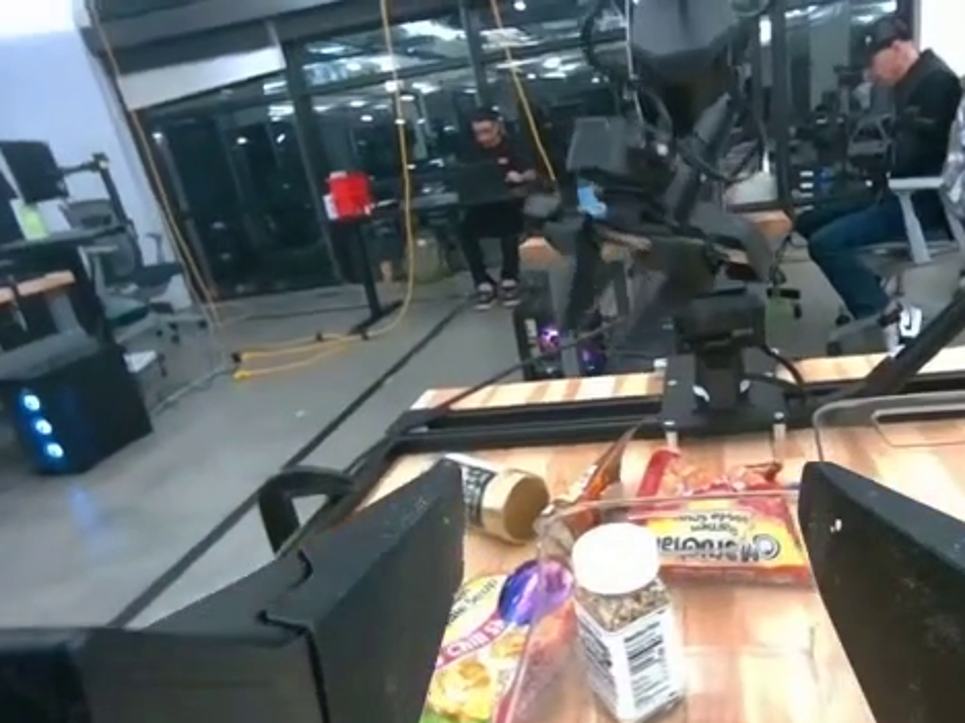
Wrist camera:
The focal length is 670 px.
| the spice jar at (629, 635) observed depth | 13.7 inches |
